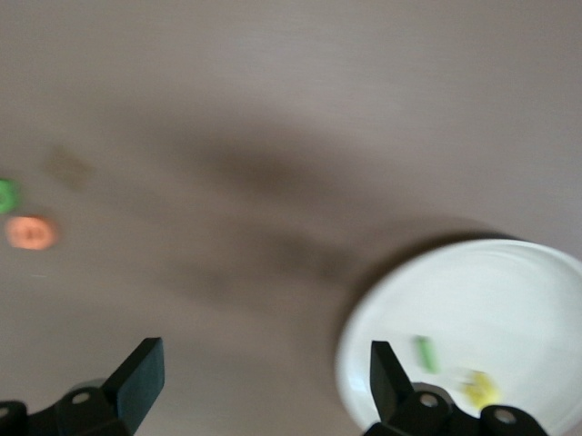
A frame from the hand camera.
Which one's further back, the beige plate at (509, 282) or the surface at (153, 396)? The more distant is the beige plate at (509, 282).
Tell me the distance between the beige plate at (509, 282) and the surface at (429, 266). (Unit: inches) They're about 2.5 in apart.
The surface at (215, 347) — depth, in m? Somewhere near 0.286 m.
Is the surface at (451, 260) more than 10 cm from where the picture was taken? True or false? True
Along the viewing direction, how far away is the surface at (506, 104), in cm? It's roughly 22.7 cm from the lens.
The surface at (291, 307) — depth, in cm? 27.3 cm or so.
